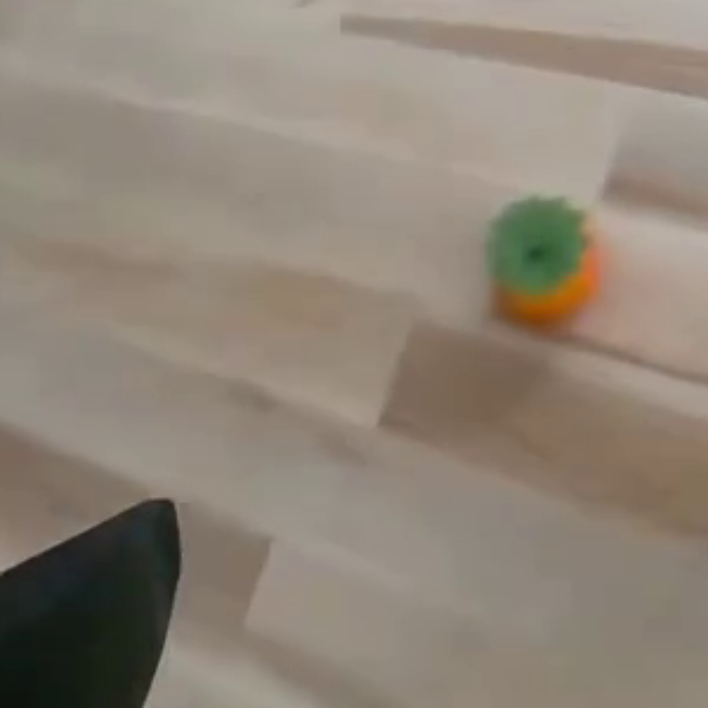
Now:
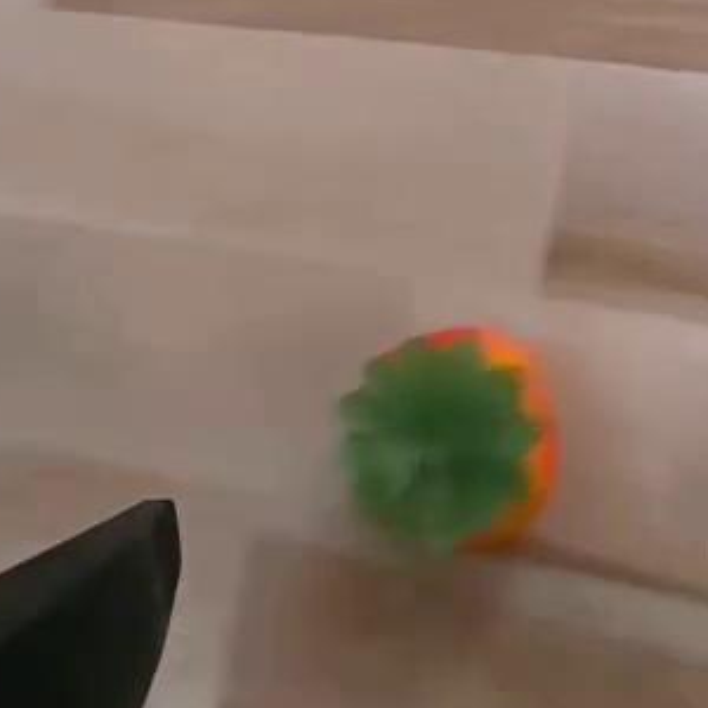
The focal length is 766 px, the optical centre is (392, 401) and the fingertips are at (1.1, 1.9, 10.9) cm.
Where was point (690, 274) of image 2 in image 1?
[689, 203]
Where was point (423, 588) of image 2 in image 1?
[513, 356]
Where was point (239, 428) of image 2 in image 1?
[410, 259]
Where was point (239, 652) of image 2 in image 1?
[398, 386]
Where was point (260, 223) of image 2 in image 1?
[437, 151]
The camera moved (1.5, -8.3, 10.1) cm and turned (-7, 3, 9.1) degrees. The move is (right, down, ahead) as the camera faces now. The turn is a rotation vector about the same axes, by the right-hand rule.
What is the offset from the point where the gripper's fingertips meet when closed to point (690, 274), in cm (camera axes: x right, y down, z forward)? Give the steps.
Same point in image 1: (689, 203)
Lens distortion: small
Without the rotation = (689, 203) rotated by (7, -3, -9.1) degrees = (613, 61)
Disparity in y = 61 - 274 = -213 px
Pixels from centre = 61 - 401 = -340 px
Depth = (focal length × move down - pixels from centre × move ahead) / disparity = (766 × (-8.3) - (-340) × 10.1) / (-213) = (-6357.8 - (-3434)) / (-213) = -2923.8 / (-213) = 13.7 cm
Right of the camera = (x - centre x) × depth / focal length = (690 - 392) × 13.7 / 766 = 5.3 cm
Down from the camera = (y - centre y) × depth / focal length = (274 - 401) × 13.7 / 766 = -2.3 cm
From the fingertips = (right, down, depth) - fingertips = (5.3, -2.3, 13.7) - (1.1, 1.9, 10.9) = (4.2, -4.2, 2.8) cm
Between the fingers? no
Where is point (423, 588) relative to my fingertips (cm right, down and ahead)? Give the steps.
Same point in image 1: (513, 356)
Lens distortion: small
Without the rotation = (513, 356) rotated by (7, -3, -9.1) degrees = (458, 246)
Disparity in y = 246 - 588 = -342 px
Pixels from centre = 246 - 401 = -155 px
Depth = (focal length × move down - pixels from centre × move ahead) / disparity = (766 × (-8.3) - (-155) × 10.1) / (-342) = (-6357.8 - (-1565.5)) / (-342) = -4792.3 / (-342) = 14.0 cm
Right of the camera = (x - centre x) × depth / focal length = (423 - 392) × 14.0 / 766 = 0.6 cm
Down from the camera = (y - centre y) × depth / focal length = (588 - 401) × 14.0 / 766 = 3.4 cm
From the fingertips = (right, down, depth) - fingertips = (0.6, 3.4, 14.0) - (1.1, 1.9, 10.9) = (-0.5, 1.5, 3.1) cm
Between the fingers? no
